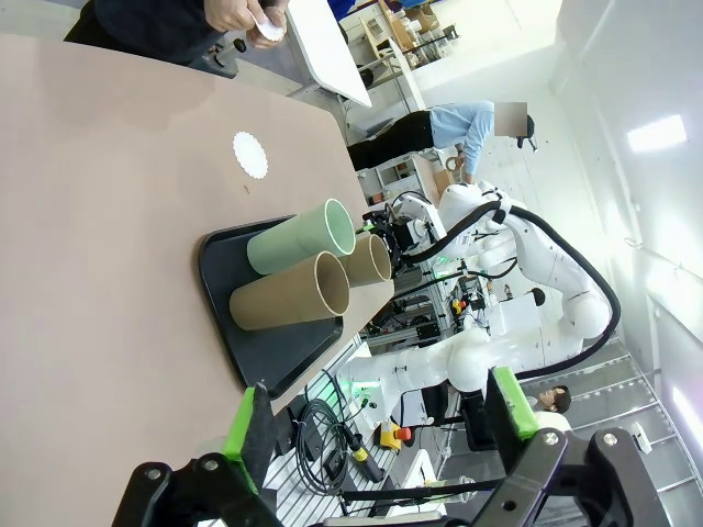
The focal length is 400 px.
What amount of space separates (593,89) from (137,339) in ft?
16.556

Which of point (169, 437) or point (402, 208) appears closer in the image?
point (169, 437)

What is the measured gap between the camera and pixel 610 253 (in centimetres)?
484.9

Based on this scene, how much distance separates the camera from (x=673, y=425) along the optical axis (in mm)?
2969

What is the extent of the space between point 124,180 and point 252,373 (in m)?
0.326

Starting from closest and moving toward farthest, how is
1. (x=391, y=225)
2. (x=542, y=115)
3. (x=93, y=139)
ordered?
1. (x=93, y=139)
2. (x=391, y=225)
3. (x=542, y=115)

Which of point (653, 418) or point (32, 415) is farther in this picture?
point (653, 418)

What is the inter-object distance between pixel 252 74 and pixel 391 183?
1.541 m

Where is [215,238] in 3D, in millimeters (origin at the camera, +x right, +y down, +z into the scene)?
(-201, -43, 563)

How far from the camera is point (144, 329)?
1.372 ft

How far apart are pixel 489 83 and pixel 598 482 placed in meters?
4.702

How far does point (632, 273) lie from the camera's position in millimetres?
4197

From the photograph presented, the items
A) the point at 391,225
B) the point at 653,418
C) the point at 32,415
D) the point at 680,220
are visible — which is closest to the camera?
the point at 32,415

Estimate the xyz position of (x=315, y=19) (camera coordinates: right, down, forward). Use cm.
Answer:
(-14.2, -98.2, 135.3)

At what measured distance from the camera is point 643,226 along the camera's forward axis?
3.593m

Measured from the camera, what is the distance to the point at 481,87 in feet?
13.104

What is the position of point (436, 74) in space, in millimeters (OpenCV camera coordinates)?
(871, -1992, 3690)

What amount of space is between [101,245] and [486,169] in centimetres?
554.9

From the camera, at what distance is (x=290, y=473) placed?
774 millimetres

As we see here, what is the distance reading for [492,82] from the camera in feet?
13.118

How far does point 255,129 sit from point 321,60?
0.709 meters

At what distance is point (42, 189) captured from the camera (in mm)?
328

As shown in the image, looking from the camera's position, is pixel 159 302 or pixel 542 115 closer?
pixel 159 302
